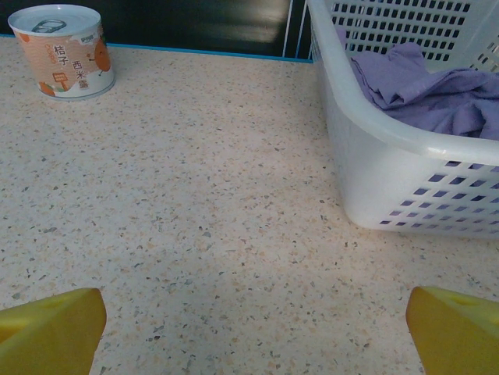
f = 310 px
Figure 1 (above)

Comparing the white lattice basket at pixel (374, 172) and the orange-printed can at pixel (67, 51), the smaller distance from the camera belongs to the white lattice basket.
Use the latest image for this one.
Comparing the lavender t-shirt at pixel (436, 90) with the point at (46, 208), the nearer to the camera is the point at (46, 208).
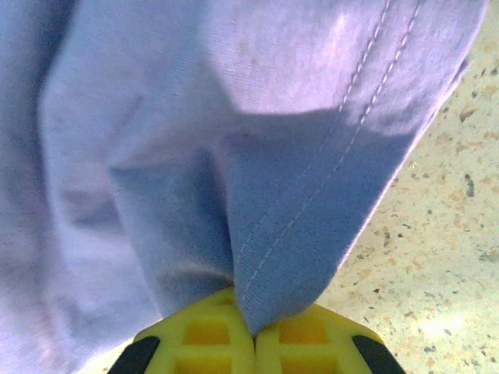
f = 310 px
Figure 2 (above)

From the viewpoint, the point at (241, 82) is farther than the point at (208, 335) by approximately 3.2 cm.
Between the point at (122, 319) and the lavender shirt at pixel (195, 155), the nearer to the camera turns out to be the lavender shirt at pixel (195, 155).
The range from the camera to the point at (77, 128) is 11.5 cm.
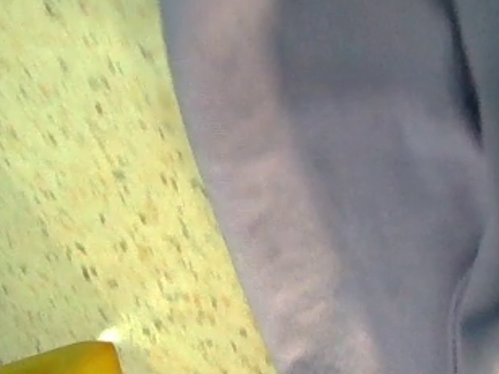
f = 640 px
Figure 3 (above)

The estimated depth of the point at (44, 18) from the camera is 17.0 cm.
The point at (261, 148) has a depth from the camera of 13.6 cm.
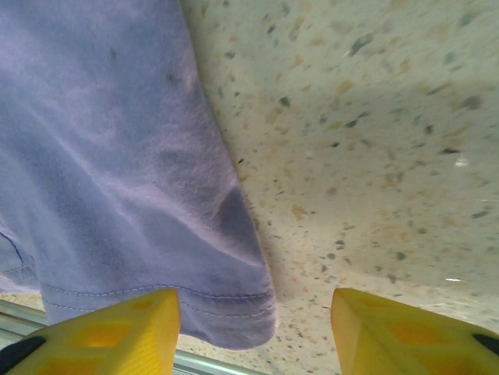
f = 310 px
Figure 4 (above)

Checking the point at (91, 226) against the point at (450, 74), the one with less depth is the point at (450, 74).
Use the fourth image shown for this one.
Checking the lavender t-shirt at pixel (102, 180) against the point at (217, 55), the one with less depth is the point at (217, 55).
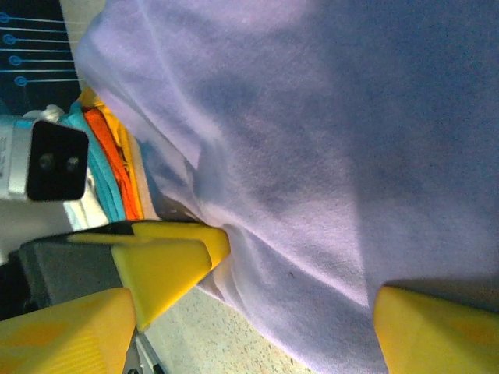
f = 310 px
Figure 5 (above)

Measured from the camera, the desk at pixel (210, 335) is 27.0 cm away.
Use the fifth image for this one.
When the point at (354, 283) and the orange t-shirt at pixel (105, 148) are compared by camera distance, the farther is the orange t-shirt at pixel (105, 148).
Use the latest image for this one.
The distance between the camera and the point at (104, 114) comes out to 33.3 cm.
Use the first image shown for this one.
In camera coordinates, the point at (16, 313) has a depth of 7.4 cm.
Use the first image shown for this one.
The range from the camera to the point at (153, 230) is 20.3 cm.
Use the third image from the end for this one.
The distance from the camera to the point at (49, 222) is 21.3 cm.
